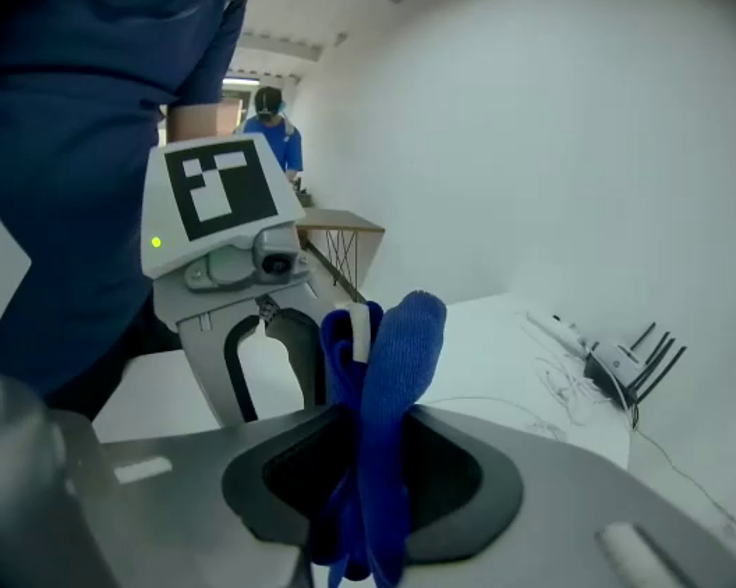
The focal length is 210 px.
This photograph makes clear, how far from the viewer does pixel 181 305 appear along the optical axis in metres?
0.10

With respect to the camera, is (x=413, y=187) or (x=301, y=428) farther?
(x=413, y=187)

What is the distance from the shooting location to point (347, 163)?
66.46 inches

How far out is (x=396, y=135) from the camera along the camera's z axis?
1.19m

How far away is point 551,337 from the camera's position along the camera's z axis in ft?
1.76

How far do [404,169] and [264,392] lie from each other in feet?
4.38

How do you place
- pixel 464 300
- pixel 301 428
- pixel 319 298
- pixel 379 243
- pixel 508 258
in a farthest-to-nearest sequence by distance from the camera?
pixel 379 243 > pixel 464 300 > pixel 508 258 > pixel 319 298 > pixel 301 428

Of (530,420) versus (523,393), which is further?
(523,393)

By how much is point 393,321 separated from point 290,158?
1843 mm

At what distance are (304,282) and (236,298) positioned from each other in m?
0.05

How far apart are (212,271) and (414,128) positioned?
1.40 metres

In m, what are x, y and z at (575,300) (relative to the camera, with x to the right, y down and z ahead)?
(0.735, 0.014, 0.568)

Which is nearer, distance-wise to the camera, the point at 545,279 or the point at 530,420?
the point at 530,420

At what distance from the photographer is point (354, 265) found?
1828 mm

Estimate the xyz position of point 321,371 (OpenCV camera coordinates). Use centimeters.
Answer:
(-3.4, 5.5, 14.5)

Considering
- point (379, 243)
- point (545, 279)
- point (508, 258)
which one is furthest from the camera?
point (379, 243)

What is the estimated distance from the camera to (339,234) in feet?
6.45

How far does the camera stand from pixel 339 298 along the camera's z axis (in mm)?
1955

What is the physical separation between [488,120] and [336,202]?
4.831ft

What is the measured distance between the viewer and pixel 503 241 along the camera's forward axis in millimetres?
776

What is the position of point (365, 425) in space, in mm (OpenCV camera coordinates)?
(-1, 61, 88)

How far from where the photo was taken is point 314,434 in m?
0.07

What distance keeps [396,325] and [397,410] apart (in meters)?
0.04
